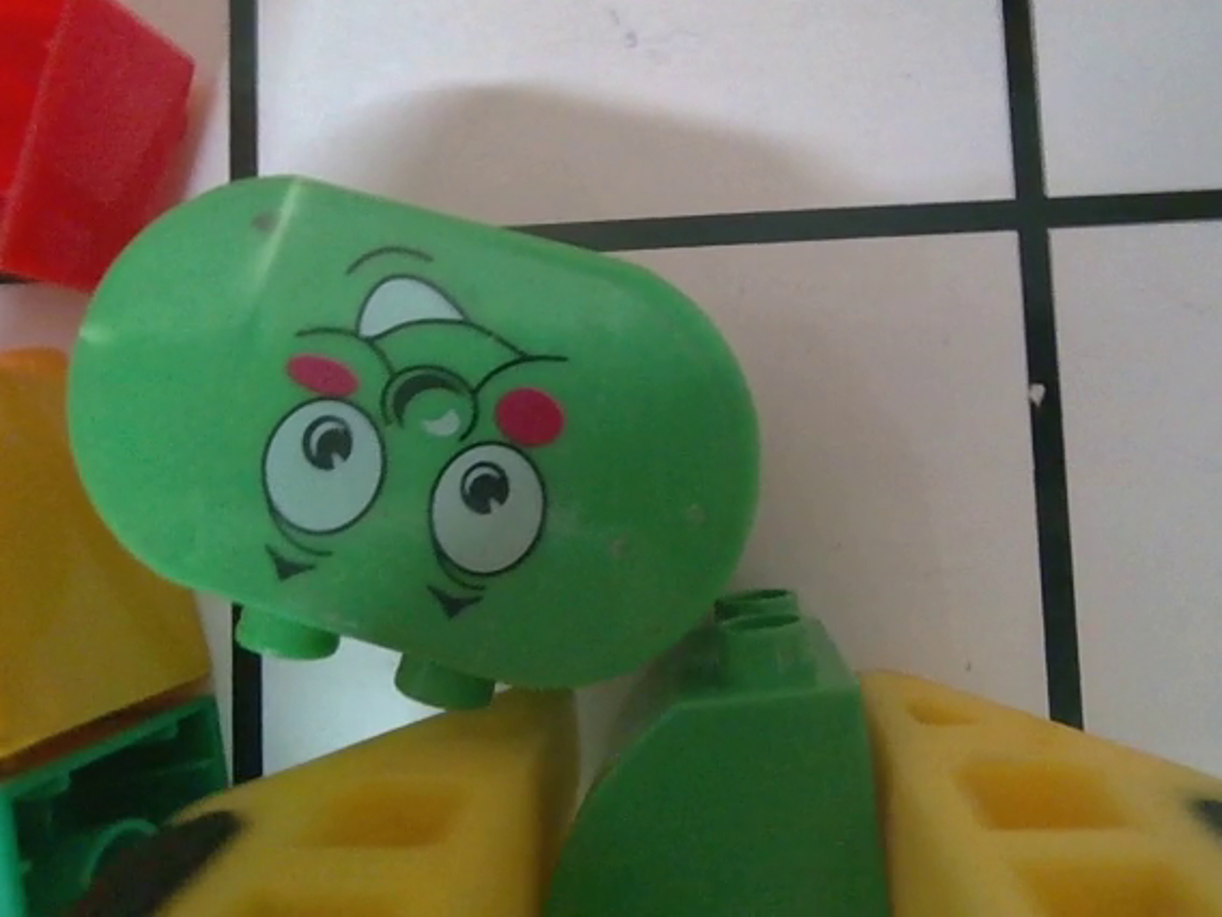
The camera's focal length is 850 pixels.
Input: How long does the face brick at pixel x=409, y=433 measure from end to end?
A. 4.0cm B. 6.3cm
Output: B. 6.3cm
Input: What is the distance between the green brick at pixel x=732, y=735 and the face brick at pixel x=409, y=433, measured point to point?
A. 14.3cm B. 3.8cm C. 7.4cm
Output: B. 3.8cm
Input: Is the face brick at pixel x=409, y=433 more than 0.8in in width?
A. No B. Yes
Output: B. Yes
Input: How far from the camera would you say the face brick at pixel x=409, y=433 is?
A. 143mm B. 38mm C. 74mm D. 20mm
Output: C. 74mm
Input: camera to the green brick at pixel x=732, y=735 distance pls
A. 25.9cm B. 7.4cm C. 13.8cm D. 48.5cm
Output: B. 7.4cm
